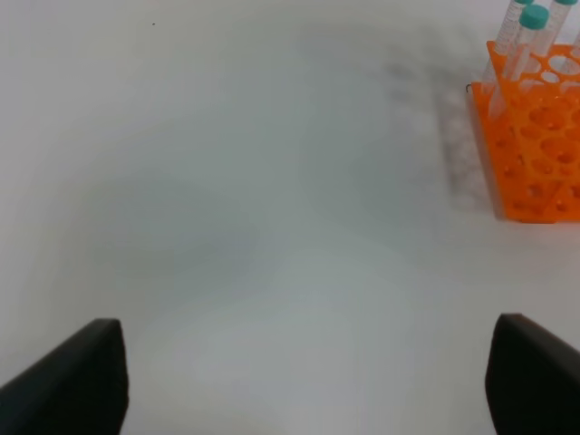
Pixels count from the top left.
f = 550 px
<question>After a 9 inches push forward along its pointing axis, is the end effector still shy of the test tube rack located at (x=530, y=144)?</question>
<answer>Yes.</answer>
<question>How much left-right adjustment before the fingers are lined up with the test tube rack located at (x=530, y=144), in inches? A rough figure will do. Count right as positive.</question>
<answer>8</answer>
